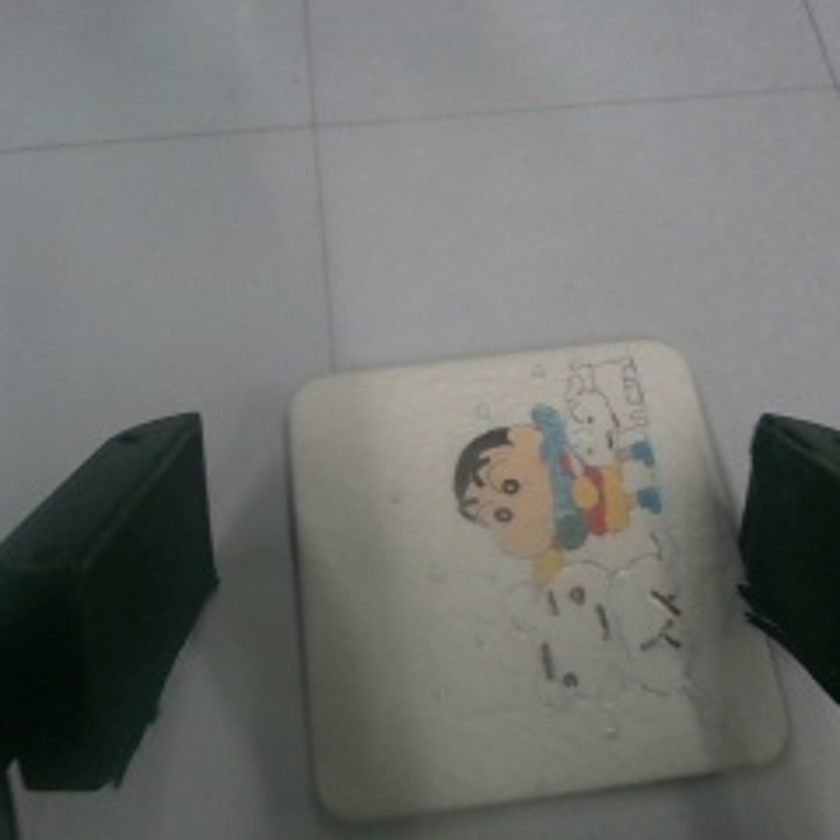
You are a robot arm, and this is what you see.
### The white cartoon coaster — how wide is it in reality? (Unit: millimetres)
57 mm.

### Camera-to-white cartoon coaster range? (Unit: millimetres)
94 mm.

